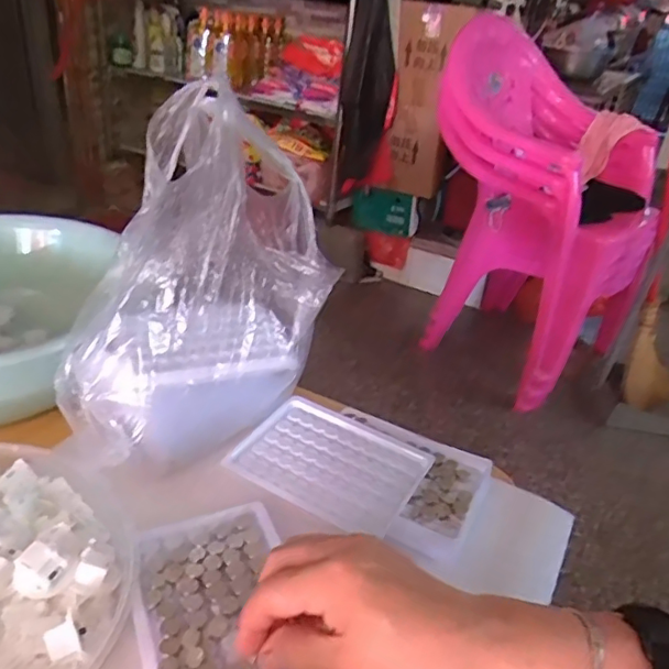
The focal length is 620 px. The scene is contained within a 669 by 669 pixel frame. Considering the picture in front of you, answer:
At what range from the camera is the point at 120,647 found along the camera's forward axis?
342mm

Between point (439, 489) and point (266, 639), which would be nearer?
point (266, 639)

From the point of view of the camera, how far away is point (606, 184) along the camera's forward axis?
202.2 centimetres

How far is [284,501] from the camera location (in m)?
0.42

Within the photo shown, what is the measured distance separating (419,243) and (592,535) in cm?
141.8

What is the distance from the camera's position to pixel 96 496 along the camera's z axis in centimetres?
40.5

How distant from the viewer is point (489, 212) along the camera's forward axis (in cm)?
184.2

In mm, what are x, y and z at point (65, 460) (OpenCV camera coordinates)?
(-183, 86, 419)

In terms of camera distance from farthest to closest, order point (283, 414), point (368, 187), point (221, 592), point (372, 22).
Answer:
point (368, 187) → point (372, 22) → point (283, 414) → point (221, 592)

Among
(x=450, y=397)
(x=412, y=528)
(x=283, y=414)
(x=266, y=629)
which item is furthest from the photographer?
(x=450, y=397)

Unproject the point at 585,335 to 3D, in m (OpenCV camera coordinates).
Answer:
(0.979, 0.002, 2.398)

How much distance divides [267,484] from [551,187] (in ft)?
4.84

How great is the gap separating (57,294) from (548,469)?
1.33 meters

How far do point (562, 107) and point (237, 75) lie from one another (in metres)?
1.39

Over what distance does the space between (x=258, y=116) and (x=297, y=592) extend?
2.54m

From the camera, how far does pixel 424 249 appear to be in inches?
98.33

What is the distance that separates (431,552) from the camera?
1.350 ft

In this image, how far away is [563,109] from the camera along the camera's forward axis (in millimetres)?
2134

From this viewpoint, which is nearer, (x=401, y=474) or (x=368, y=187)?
(x=401, y=474)

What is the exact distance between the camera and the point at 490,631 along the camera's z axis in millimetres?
295

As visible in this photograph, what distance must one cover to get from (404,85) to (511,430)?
4.494 ft

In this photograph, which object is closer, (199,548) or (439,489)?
(199,548)

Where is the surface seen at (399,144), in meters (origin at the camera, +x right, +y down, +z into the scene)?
(0.266, -0.772, 2.504)
